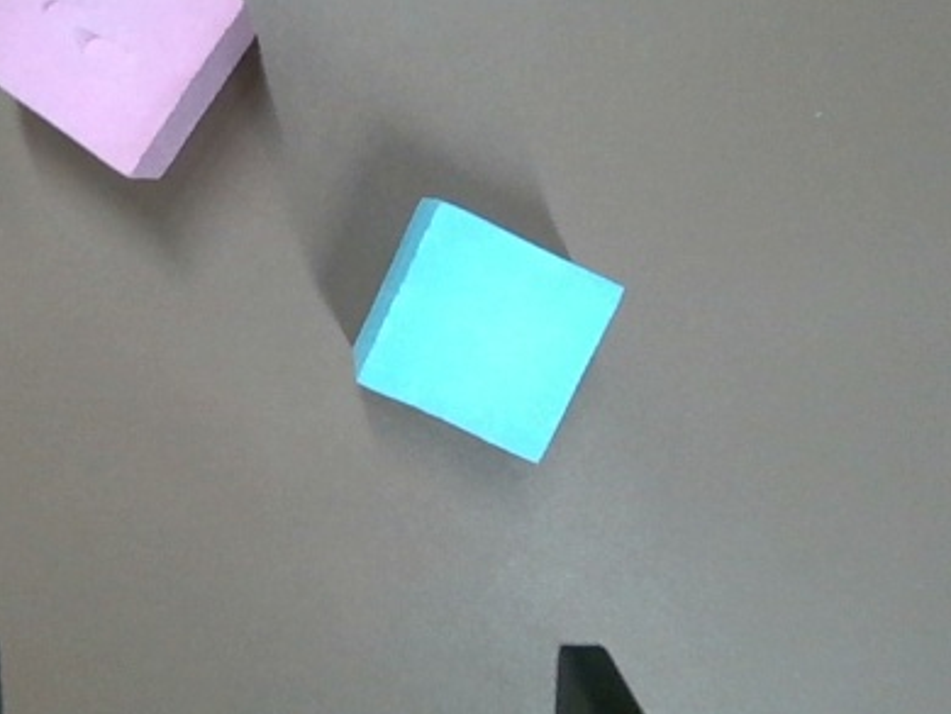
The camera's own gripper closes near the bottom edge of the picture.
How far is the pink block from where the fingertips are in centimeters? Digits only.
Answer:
18.6
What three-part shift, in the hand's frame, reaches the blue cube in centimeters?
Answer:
right: 5.3 / up: 5.5 / forward: 11.9
